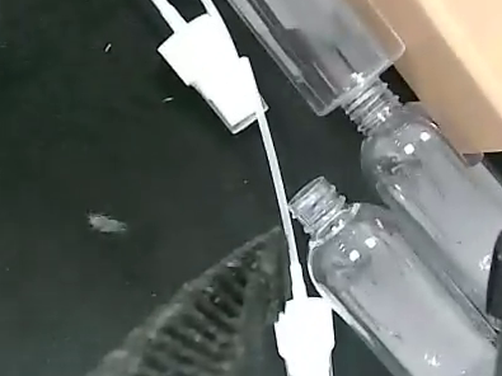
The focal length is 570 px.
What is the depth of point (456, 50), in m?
0.190
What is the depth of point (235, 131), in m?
0.217
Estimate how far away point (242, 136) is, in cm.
22.9
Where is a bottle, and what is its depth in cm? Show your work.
Position in the image: (416, 322)
Edge pixels: (362, 337), (440, 267)
Size in pixels = √((440 - 362)² + (337 - 267)²) = 105 px
Physical size ≈ 3.9 cm
Depth = focal length × physical size / size in pixels = 570 × 3.9 / 105 = 21.2 cm
